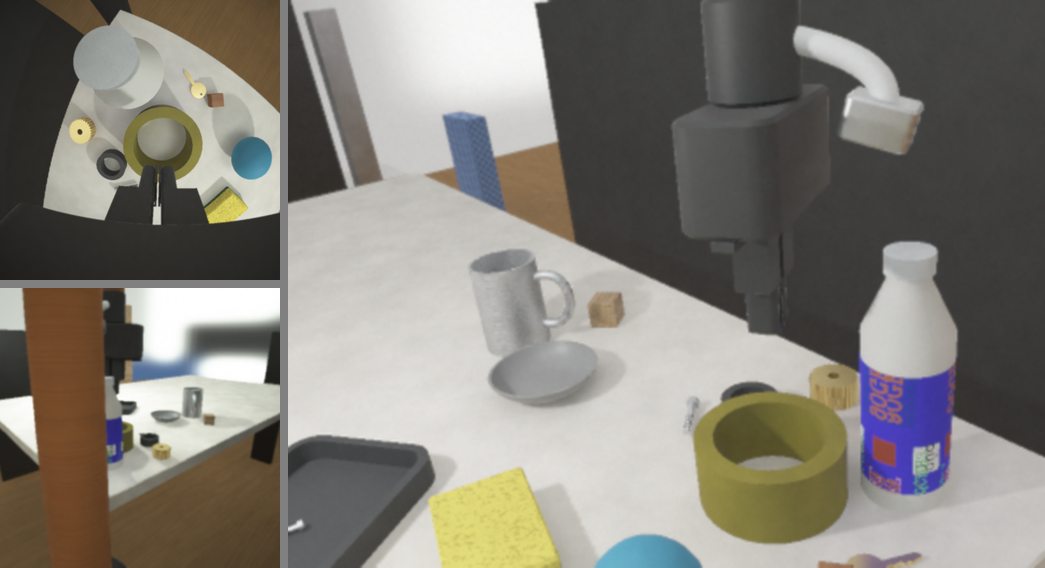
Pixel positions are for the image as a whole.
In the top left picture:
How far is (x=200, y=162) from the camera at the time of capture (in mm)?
253

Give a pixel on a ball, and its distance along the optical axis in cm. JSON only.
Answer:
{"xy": [251, 158], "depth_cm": 18.1}

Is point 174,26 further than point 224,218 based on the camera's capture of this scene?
Yes

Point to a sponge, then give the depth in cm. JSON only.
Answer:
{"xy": [225, 207], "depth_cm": 24.4}

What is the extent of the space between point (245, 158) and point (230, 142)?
5.5 cm

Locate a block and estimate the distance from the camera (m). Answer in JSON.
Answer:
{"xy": [215, 100], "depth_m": 0.205}

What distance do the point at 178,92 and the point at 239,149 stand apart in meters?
0.123

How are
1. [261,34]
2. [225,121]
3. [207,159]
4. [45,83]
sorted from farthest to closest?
[261,34]
[45,83]
[207,159]
[225,121]

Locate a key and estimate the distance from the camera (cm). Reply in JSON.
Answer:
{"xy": [196, 87], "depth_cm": 21.8}

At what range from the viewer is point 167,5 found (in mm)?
752

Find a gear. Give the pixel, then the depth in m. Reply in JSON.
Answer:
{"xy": [86, 129], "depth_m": 0.233}

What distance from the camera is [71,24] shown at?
83.5 cm

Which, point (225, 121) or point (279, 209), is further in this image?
point (279, 209)

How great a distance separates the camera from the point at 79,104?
24.6cm

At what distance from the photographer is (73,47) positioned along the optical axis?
2.130 feet

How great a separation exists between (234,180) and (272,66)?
1.076 m

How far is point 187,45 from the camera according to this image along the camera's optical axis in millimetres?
205

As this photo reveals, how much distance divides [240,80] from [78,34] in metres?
0.731

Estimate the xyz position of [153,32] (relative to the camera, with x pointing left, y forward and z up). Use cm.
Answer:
(-1.6, 20.5, 16.0)

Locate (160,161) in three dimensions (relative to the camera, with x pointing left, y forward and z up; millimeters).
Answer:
(-32, 253, -35)

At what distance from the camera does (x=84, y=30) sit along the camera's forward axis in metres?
0.845

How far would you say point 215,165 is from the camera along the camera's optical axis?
25.2 cm

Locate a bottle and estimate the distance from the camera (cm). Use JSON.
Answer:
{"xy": [115, 65], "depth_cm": 6.4}
